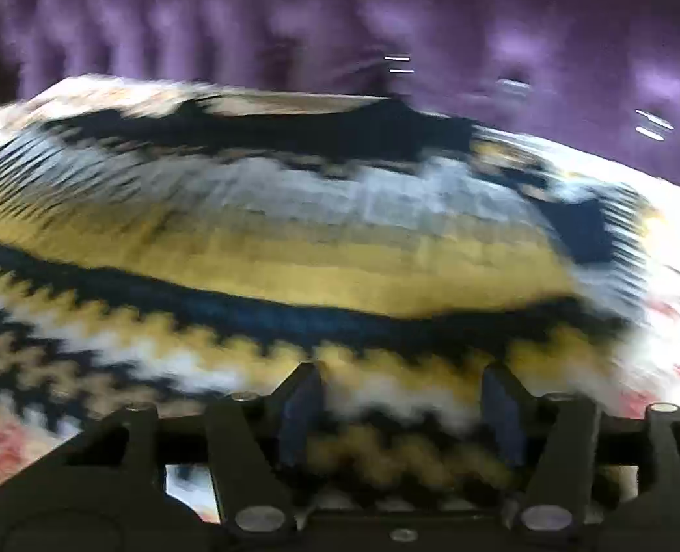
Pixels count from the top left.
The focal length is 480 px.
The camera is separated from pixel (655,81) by 22.8cm.
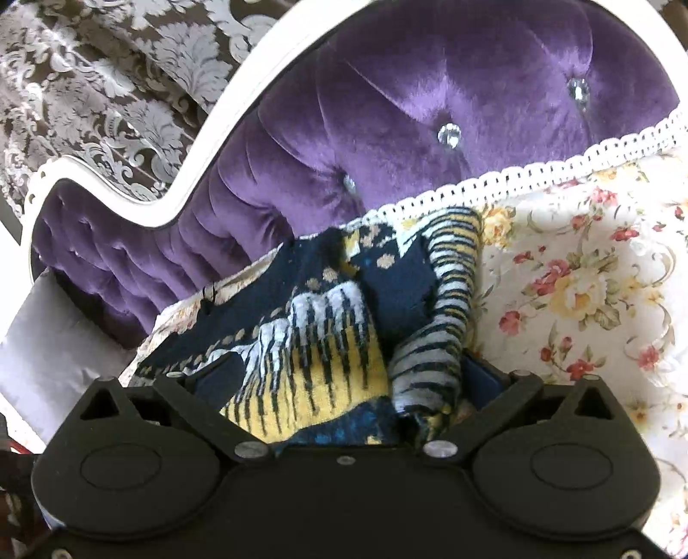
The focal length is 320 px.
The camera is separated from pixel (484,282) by 15.2cm.
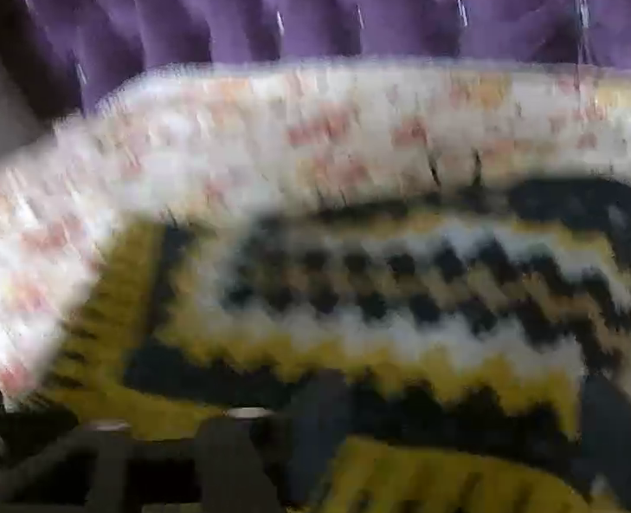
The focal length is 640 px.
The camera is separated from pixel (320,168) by 39.2cm.
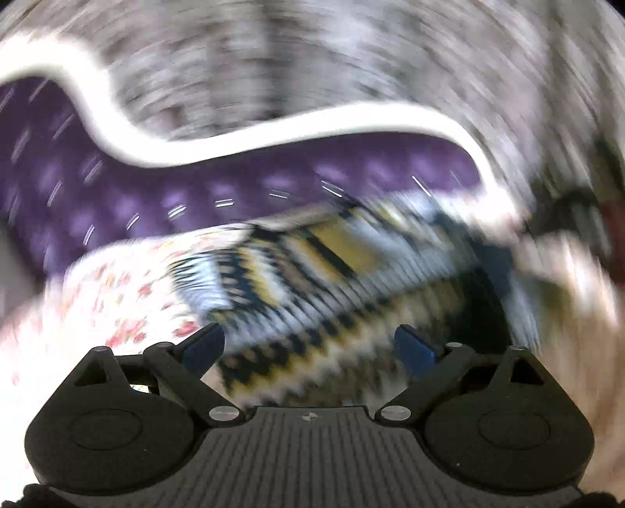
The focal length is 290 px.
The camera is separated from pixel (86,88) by 36.2cm.
